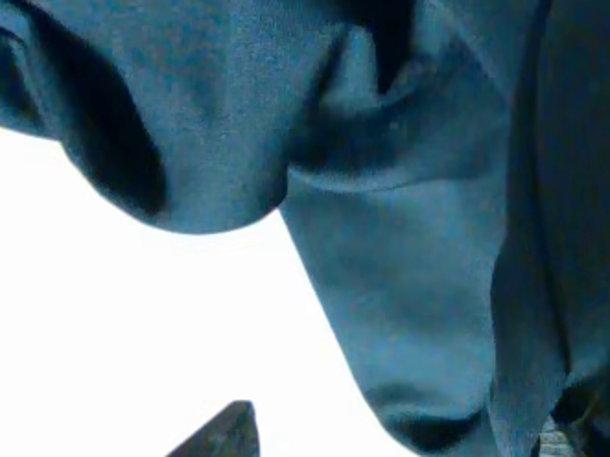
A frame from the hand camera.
Q: How much more distant than the point at x=330, y=111 is the point at x=85, y=358? [cm] Roughly is fine.
A: about 10 centimeters
Q: need distance the point at x=467, y=188 to the point at x=330, y=111
[cm] Roughly is fine.
A: about 3 centimeters
Q: Compare the point at x=82, y=378 with the point at x=317, y=157: which one is closer to the camera?
A: the point at x=317, y=157
